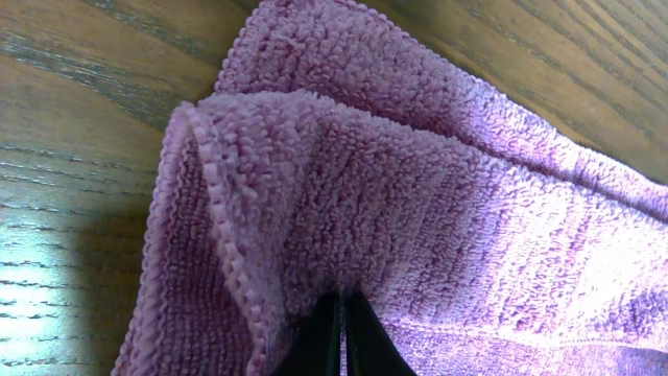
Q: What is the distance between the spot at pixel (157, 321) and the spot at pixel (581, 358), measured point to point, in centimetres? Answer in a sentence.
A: The spot at pixel (157, 321) and the spot at pixel (581, 358) are 17.8 centimetres apart.
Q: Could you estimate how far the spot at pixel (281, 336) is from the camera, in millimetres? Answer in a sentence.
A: The camera sees the spot at pixel (281, 336) at a depth of 70 millimetres.
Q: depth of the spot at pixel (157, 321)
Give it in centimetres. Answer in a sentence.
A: The z-distance from the camera to the spot at pixel (157, 321) is 7.3 centimetres.
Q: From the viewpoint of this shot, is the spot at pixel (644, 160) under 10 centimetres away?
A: No
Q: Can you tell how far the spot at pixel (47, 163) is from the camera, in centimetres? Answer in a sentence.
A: Along the camera's viewing axis, the spot at pixel (47, 163) is 6.8 centimetres out.
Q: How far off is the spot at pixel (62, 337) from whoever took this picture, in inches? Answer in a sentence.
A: The estimated depth of the spot at pixel (62, 337) from the camera is 2.9 inches.
